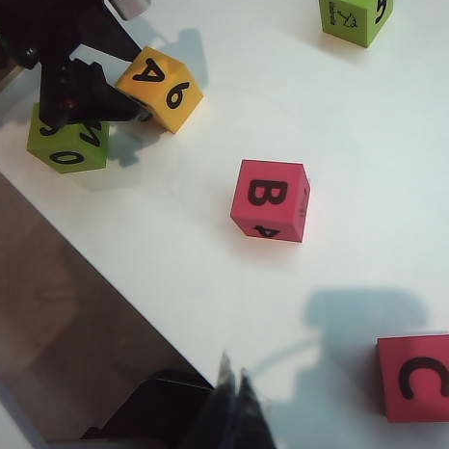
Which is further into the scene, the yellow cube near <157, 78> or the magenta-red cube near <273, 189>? yellow cube
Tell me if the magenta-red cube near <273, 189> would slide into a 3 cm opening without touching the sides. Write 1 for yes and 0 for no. 0
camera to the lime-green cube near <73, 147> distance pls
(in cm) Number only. 40.3
